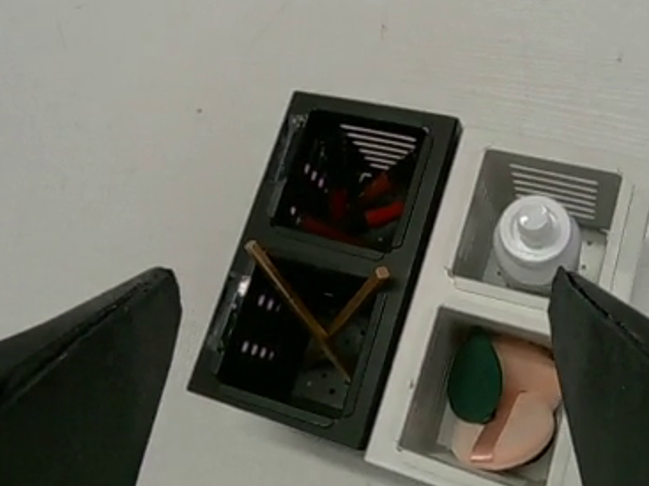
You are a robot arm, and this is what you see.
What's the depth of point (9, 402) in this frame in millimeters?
~89mm
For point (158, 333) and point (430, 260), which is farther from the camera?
point (430, 260)
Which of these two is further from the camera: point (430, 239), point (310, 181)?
point (310, 181)
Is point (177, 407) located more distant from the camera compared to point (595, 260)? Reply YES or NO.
YES
